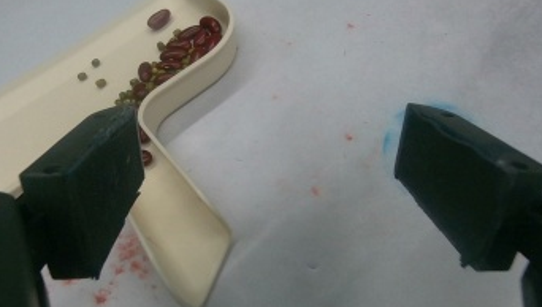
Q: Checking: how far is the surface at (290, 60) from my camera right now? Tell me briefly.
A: From where the picture was taken, the surface at (290, 60) is about 0.177 metres away.
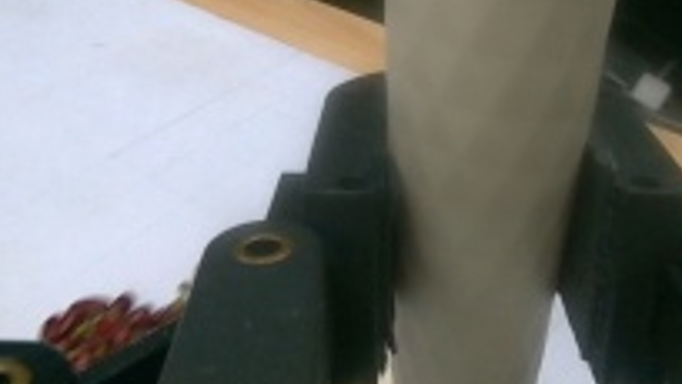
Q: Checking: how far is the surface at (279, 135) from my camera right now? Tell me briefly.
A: From where the picture was taken, the surface at (279, 135) is about 0.412 metres away.
